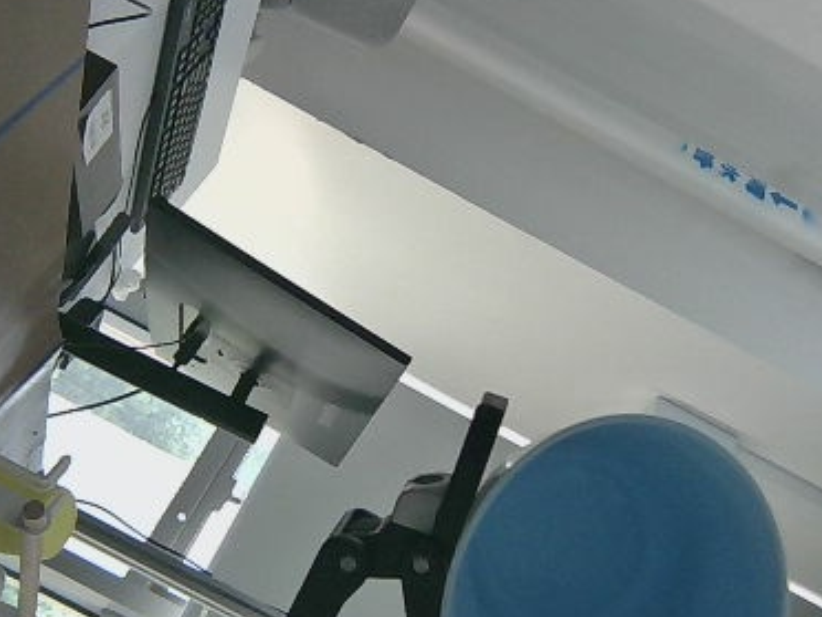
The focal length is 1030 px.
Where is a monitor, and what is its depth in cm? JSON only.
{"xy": [268, 341], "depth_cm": 117.3}
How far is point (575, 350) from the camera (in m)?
2.69
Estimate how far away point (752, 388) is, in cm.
255.7
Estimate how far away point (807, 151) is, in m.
2.83
